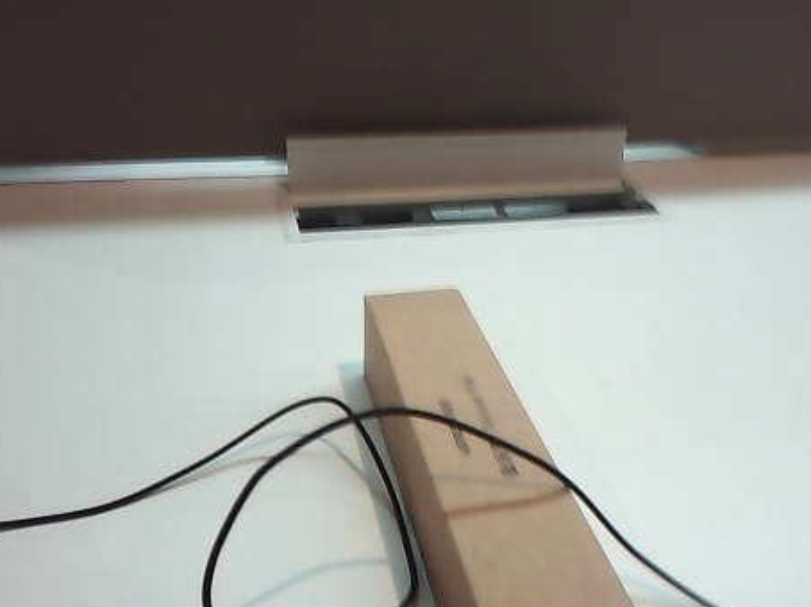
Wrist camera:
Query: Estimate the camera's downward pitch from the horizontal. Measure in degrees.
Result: 31 degrees.
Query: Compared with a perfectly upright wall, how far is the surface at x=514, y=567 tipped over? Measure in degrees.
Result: 87 degrees.
